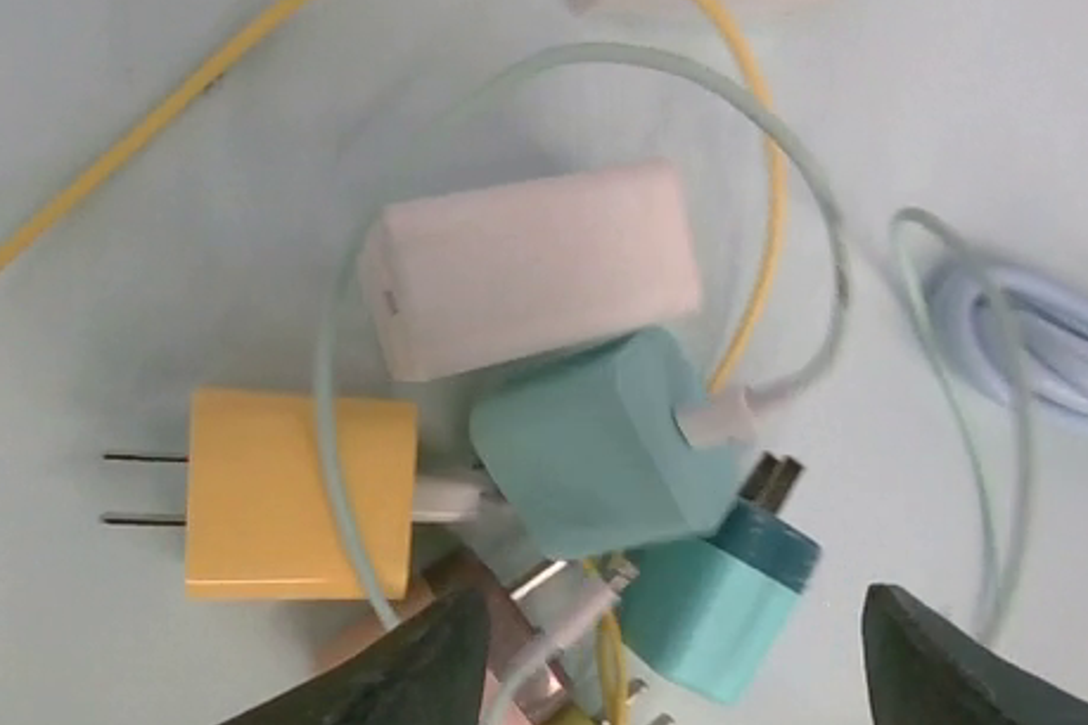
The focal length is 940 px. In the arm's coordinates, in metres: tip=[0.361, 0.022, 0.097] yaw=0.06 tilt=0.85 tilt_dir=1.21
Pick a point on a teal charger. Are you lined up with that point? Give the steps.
Teal charger: at (596, 451)
Spot straight below the gripper: (576, 548)
Error right in the image: about 0.001 m
Error up in the image: about 0.021 m
Image right, in the arm's axes = (cos(yaw), sin(yaw)) = (cos(0.06), sin(0.06)) = (0.998, 0.060)
Image up, in the arm's axes = (-sin(yaw), cos(yaw)) = (-0.060, 0.998)
Move = error right * image right + error up * image up = 0.001 * (0.998, 0.060) + 0.021 * (-0.060, 0.998) = (0.000, 0.021) m
New position = tip + move = (0.361, 0.022) + (0.000, 0.021) = (0.361, 0.043) m
Distance to move = sqrt(0.000^2 + 0.021^2) = 0.021 m
Lined up (within 0.02 m)? 0.021 >= 0.02, so no
